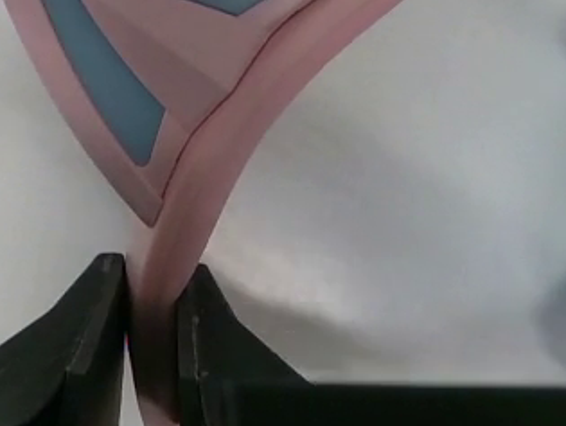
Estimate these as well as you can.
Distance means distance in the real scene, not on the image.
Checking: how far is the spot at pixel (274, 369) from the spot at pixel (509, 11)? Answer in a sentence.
The vector from the spot at pixel (274, 369) to the spot at pixel (509, 11) has a length of 12.8cm.
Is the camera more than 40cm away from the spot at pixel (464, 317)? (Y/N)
N
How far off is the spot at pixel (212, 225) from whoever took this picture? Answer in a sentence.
The estimated depth of the spot at pixel (212, 225) from the camera is 11.7cm.
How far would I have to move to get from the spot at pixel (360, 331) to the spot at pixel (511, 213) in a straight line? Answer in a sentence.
Measured point to point, the spot at pixel (360, 331) and the spot at pixel (511, 213) are 5.5cm apart.
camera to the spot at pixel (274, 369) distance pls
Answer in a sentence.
The distance from the camera to the spot at pixel (274, 369) is 9.1cm.
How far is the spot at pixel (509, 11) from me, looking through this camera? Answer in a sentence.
The distance between the lens and the spot at pixel (509, 11) is 18.2cm.
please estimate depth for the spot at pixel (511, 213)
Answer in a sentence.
From where the picture was taken, the spot at pixel (511, 213) is about 21.1cm away.
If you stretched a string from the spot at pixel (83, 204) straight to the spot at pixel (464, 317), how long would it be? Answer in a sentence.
Between the spot at pixel (83, 204) and the spot at pixel (464, 317), the distance is 12.1cm.
